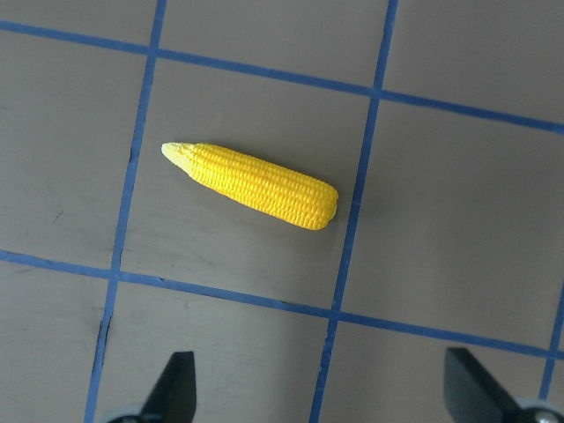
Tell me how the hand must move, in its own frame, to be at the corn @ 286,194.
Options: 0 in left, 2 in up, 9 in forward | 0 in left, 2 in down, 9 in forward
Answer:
0 in left, 2 in up, 9 in forward
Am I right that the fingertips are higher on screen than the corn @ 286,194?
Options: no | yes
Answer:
no
